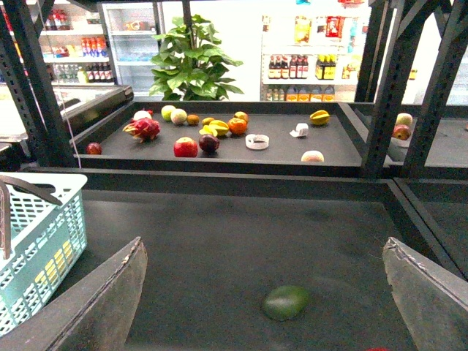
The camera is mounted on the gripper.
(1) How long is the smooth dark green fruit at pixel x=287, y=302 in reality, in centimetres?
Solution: close to 9.3cm
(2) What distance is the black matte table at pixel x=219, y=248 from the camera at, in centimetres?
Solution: Approximately 71.5cm.
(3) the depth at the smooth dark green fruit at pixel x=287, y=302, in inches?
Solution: I'd say 21.0in.
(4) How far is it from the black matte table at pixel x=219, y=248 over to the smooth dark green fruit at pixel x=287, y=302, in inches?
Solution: Approximately 9.1in.
